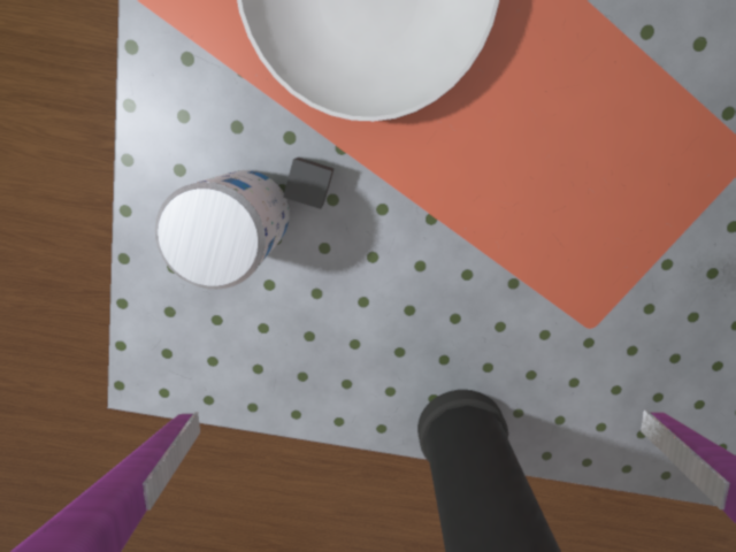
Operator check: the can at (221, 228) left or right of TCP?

Pretty sure it's left.

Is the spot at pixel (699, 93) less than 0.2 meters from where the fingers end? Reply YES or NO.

NO

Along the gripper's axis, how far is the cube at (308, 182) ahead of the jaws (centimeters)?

About 28.8 centimeters along the axis.

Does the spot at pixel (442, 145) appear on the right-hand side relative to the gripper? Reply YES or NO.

YES

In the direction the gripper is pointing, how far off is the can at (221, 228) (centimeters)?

21.1 centimeters from the fingertips.

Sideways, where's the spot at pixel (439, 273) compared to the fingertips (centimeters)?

5.3 centimeters right.

